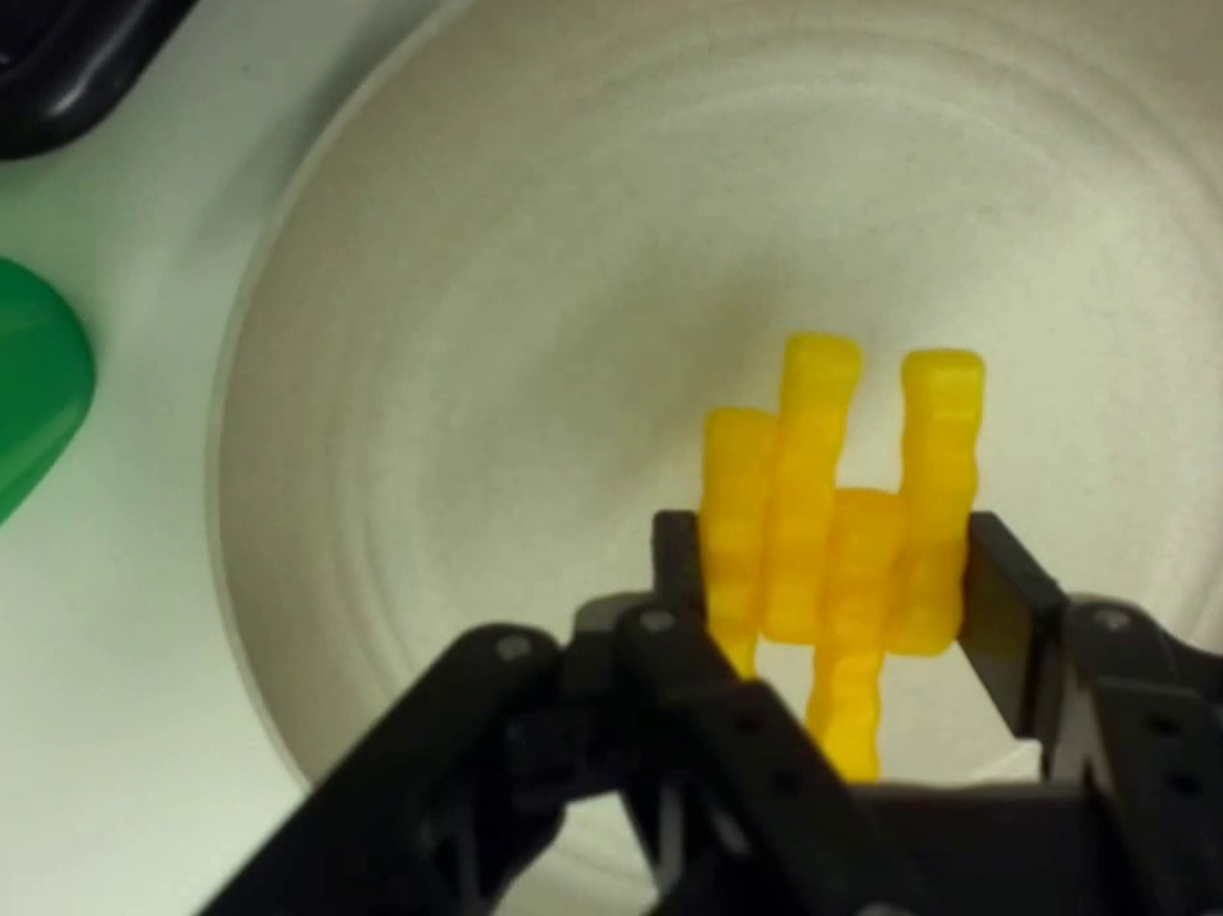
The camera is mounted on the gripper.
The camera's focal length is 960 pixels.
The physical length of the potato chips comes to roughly 2.1 inches.
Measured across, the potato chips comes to 0.4 inches.
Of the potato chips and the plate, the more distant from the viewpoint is the plate.
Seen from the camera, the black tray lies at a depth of 6.9 inches.
